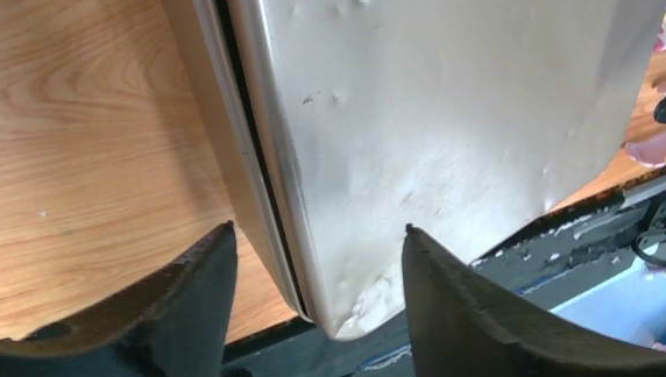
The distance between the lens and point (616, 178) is 417 mm.
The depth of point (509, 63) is 160 mm.
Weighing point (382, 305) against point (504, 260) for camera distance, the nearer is point (382, 305).
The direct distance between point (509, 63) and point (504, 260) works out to 273 mm.
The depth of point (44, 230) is 193 mm.
